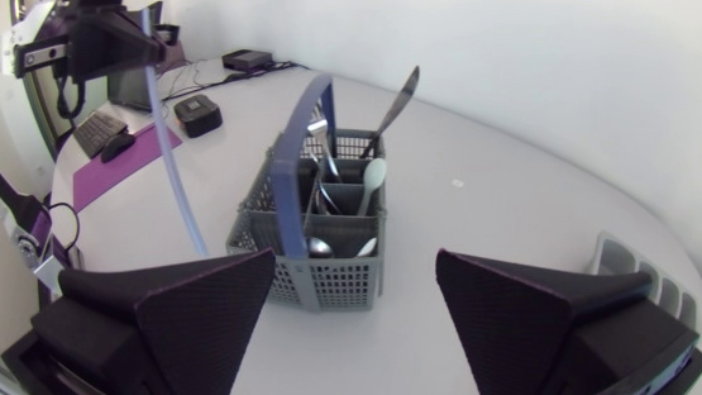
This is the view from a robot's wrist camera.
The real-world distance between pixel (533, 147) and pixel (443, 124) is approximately 23.3 centimetres.
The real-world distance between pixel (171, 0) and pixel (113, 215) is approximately 216.0 centimetres.
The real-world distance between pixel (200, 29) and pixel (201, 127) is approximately 132.2 centimetres.
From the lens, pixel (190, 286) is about 5.2 centimetres away.
